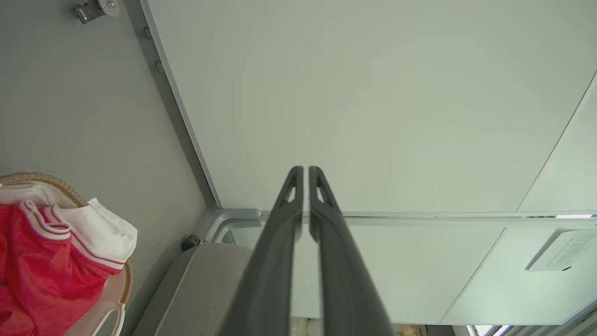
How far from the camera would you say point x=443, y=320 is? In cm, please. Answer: 125.6
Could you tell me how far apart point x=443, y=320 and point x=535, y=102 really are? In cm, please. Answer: 124.3
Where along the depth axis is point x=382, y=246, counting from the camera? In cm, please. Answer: 96.7
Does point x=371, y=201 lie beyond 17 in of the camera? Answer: Yes.
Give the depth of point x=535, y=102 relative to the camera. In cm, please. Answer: 58.6
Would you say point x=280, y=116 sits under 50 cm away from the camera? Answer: No.
